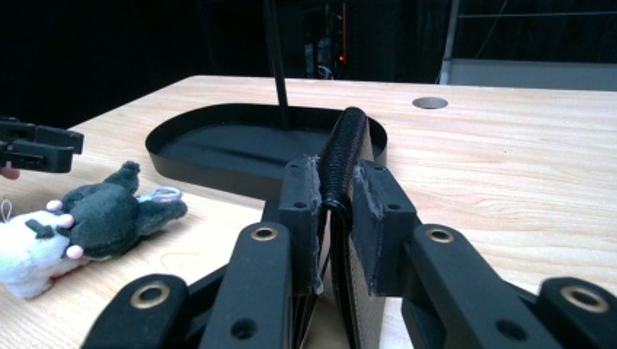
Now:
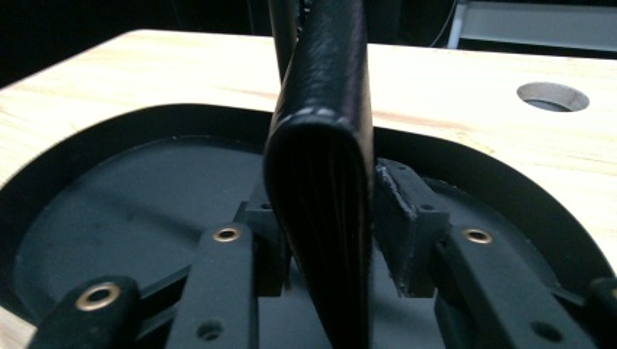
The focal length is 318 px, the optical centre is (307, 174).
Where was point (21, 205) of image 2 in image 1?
[156, 142]
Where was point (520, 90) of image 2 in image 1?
[414, 101]
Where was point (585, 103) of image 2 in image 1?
[445, 104]
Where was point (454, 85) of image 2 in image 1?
[380, 98]
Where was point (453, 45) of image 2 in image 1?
hidden
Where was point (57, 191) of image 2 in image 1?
[168, 141]
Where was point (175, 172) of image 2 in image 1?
[224, 134]
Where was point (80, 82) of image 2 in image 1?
[165, 102]
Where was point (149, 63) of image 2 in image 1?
[205, 92]
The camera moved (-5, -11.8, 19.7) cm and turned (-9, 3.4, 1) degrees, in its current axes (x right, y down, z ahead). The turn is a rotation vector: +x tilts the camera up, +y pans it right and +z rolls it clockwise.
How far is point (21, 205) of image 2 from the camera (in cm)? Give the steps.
In image 1: (156, 142)
Lens distortion: small
With the camera's turn undone = (156, 142) rotated by (9, -3.4, -1) degrees = (126, 91)
Parallax in y = 91 − 205 = -114 px
Pixels from centre = 91 − 174 = -83 px
Depth = (focal length × move down − pixels from centre × move ahead) / parallax = (318 × (-11.8) − (-83) × 19.7) / (-114) = (-3752.4 − (-1635.1)) / (-114) = -2117.3 / (-114) = 18.6 cm
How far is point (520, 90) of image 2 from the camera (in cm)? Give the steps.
In image 1: (414, 101)
Lens distortion: small
With the camera's turn undone = (414, 101) rotated by (9, -3.4, -1) degrees = (396, 46)
Parallax in x = 396 − 520 = -124 px
Pixels from centre = 396 − 307 = 89 px
Depth = (focal length × move right − pixels from centre × move ahead) / parallax = (318 × (-5) − 89 × 19.7) / (-124) = (-1590 − 1753.3) / (-124) = -3343.3 / (-124) = 27.0 cm
